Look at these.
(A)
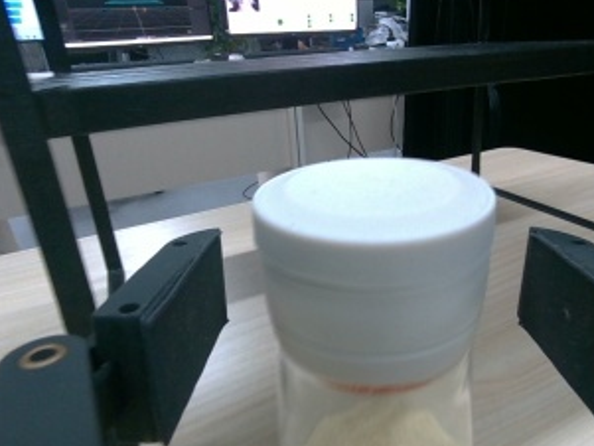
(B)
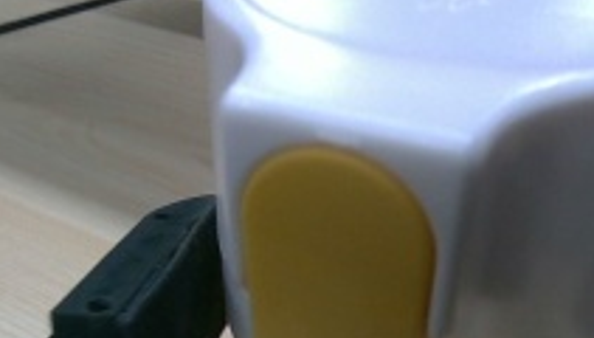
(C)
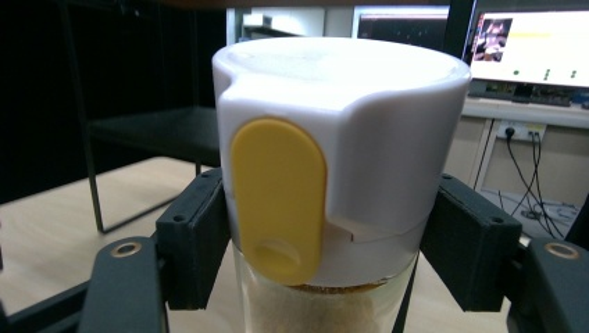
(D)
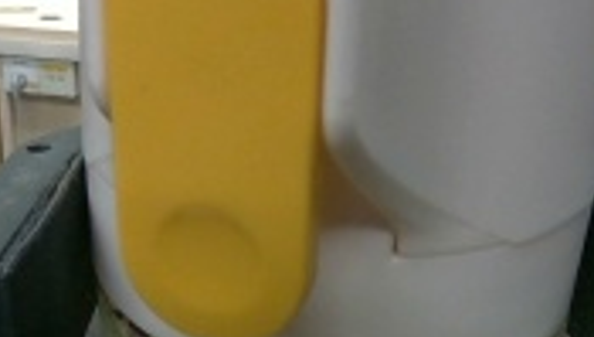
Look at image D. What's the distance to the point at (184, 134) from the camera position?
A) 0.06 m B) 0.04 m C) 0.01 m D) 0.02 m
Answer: A
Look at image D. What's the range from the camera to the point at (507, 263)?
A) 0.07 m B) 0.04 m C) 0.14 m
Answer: A
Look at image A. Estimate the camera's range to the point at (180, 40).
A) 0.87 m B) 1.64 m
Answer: B
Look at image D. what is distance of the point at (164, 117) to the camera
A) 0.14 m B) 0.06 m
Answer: B
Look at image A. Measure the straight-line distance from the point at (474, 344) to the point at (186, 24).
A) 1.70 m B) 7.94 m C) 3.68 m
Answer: A
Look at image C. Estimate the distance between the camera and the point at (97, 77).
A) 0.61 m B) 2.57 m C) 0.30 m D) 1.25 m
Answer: D
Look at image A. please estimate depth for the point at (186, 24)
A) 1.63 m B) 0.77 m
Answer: A
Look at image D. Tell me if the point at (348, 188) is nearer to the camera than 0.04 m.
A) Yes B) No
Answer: B
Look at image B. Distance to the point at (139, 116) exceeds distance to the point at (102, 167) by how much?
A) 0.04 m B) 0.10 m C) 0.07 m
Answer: A
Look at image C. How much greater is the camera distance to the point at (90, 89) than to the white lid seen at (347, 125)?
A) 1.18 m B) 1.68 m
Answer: A
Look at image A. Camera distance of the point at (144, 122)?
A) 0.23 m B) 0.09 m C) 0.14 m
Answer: C
